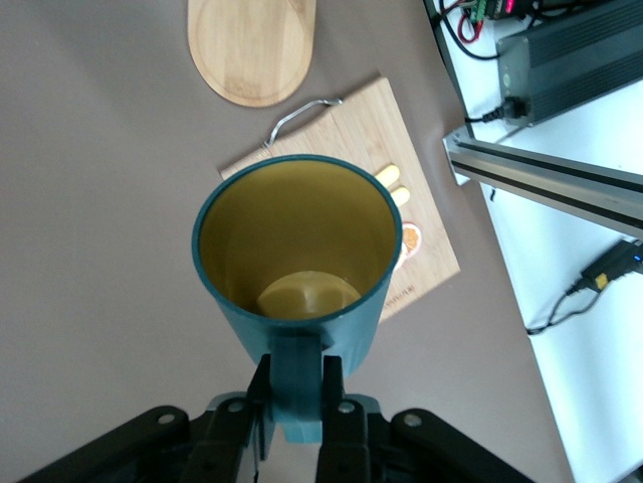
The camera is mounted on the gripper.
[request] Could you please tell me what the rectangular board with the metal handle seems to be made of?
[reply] It seems to be made of light-coloured wood.
[request] Which is further into the scene, the cup located at (x=296, y=252) or the cutting board located at (x=373, y=130)?
[reply] The cutting board
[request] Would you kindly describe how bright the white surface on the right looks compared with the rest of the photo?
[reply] The white surface on the right looks very bright, while the rest of the scene is more dimly lit.
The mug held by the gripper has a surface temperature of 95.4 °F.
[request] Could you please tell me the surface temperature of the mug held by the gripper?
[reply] The mug's surface temperature is 95.4 °F.
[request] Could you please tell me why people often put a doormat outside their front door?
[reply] People use a doormat to wipe dirt and moisture off their shoes before going inside.
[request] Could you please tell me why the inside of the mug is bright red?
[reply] It's actually yellowish, not red.
